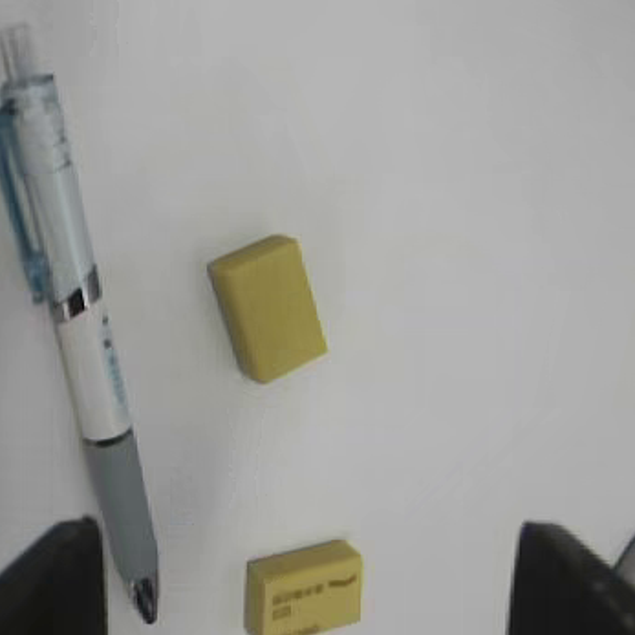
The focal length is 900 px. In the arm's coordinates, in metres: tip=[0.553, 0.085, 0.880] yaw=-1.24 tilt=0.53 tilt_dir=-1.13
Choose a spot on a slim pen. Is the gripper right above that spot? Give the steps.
Slim pen: at (77, 343)
Going straight down, the gripper lands at: (74, 365)
Gap right in the picture ≈ 0.002 m
Gap up in the picture ≈ 0.006 m
Picture right, in the arm's axes = (cos(yaw), sin(yaw)) = (cos(-1.24), sin(-1.24)) = (0.325, -0.946)
Picture up, in the arm's axes = (-sin(yaw), cos(yaw)) = (0.946, 0.325)
Move = gap right · picture right + gap up · picture up = 0.002 · (0.325, -0.946) + 0.006 · (0.946, 0.325) = (0.006, 0.000) m
Goal = tip + move = (0.553, 0.085) + (0.006, 0.000) = (0.559, 0.085) m
Distance to move = √(0.006² + 0.000²) = 0.006 m
Lined up (within 0.02 m)? 0.006 < 0.02, so yes
